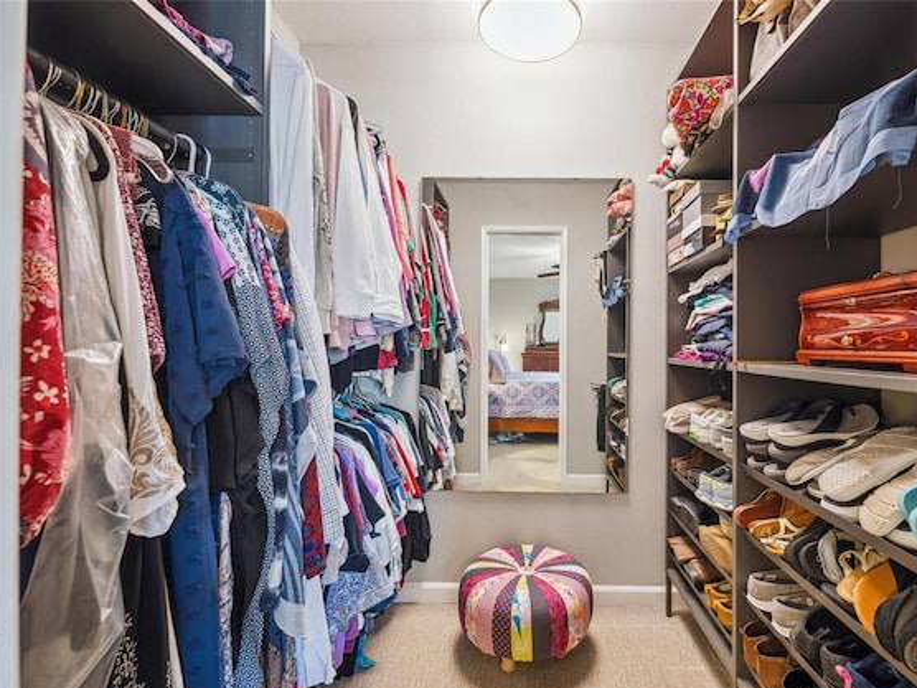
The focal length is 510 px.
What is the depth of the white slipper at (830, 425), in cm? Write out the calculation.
Edge pixels: (768, 433), (879, 417)
True size parallel to the image plane ~ 27.2 cm
Size in pixels = sqrt((879 - 768)**2 + (433 - 417)**2) = 112 px
Distance = focal length * true size / size in pixels = 510 * 27.2 / 112 = 123.9 cm
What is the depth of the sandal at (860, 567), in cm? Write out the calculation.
Edge pixels: (877, 551), (839, 598)
True size parallel to the image plane ~ 12.2 cm
Size in pixels = sqrt((877 - 839)**2 + (598 - 551)**2) = 60 px
Distance = focal length * true size / size in pixels = 510 * 12.2 / 60 = 103.7 cm
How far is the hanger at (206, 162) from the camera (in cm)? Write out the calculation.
Edge pixels: (206, 146), (205, 177)
True size parallel to the image plane ~ 6.6 cm
Size in pixels = sqrt((206 - 205)**2 + (177 - 146)**2) = 31 px
Distance = focal length * true size / size in pixels = 510 * 6.6 / 31 = 108.6 cm
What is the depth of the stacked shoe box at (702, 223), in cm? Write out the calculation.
Edge pixels: (683, 181), (683, 260)
True size parallel to the image plane ~ 27.3 cm
Size in pixels = 260 - 181 = 79 px
Distance = focal length * true size / size in pixels = 510 * 27.3 / 79 = 176.2 cm
